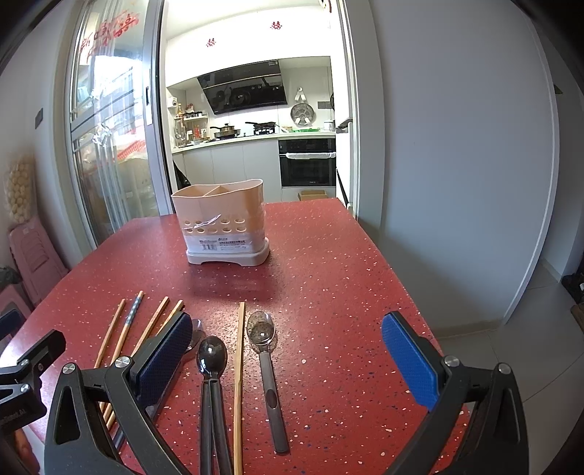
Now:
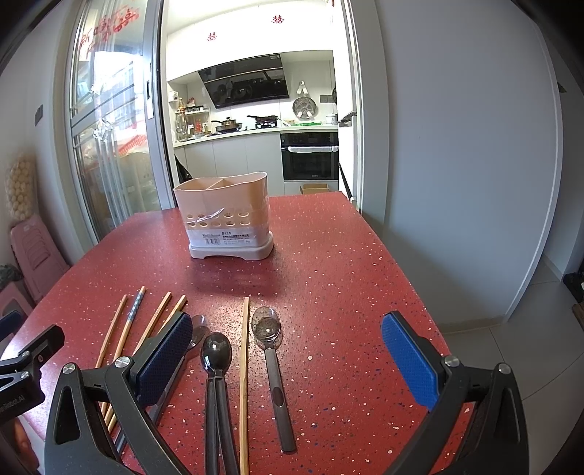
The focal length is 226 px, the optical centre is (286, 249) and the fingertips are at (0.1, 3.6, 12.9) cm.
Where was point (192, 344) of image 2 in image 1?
[189, 347]
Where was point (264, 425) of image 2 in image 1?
[258, 427]
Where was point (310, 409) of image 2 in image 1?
[304, 411]
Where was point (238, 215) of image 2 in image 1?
[234, 221]
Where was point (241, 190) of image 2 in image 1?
[237, 197]
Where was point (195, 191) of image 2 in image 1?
[192, 198]
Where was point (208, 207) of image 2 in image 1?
[204, 214]
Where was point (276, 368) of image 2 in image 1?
[270, 371]
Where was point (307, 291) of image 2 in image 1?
[301, 296]
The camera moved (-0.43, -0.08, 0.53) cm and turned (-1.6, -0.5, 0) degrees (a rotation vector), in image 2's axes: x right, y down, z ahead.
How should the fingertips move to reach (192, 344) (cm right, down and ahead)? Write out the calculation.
Same point in image 1: (189, 347)
Lens distortion: too large to triangulate
Estimated depth ≈ 21.5 cm
Right of the camera ≈ -10.2 cm
Down from the camera ≈ 10.3 cm
Offset = (right, down, depth) - fingertips = (-10.2, 10.3, 21.5) - (0.1, 3.6, 12.9) = (-10.3, 6.7, 8.6) cm
Between the fingers? no
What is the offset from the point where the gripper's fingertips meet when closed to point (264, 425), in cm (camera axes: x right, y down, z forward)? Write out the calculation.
Same point in image 1: (258, 427)
Lens distortion: too large to triangulate
Estimated depth ≈ 14.5 cm
Right of the camera ≈ -1.8 cm
Down from the camera ≈ 14.7 cm
Offset = (right, down, depth) - fingertips = (-1.8, 14.7, 14.5) - (0.1, 3.6, 12.9) = (-1.9, 11.1, 1.6) cm
Between the fingers? no
